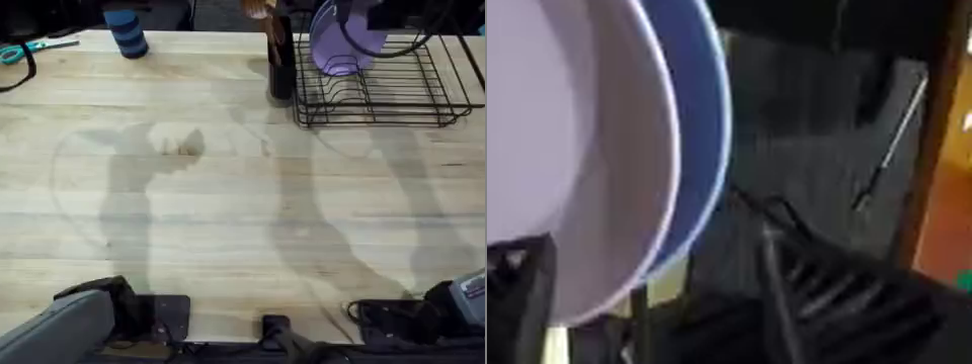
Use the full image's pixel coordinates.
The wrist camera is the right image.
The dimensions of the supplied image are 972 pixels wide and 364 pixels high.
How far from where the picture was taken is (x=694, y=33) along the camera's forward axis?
275 mm

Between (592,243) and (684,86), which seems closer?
(684,86)

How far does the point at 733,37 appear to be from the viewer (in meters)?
2.241

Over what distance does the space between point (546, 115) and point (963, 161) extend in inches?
46.76

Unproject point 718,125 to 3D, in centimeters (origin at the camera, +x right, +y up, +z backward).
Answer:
(-0.4, 1.8, -28.7)

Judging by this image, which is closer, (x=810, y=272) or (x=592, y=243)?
(x=810, y=272)

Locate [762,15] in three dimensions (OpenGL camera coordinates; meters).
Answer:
(0.054, 0.286, -1.541)

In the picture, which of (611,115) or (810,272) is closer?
(810,272)

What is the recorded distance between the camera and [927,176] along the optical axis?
4.435 ft

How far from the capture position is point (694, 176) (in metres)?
0.301

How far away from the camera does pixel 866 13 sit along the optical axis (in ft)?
4.720

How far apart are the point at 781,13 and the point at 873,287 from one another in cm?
138.2

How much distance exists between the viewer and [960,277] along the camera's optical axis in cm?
157.2

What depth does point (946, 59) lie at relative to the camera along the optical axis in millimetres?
1307

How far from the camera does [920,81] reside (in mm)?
3329

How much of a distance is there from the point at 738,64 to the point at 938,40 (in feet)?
3.249

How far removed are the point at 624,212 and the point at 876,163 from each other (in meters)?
2.954
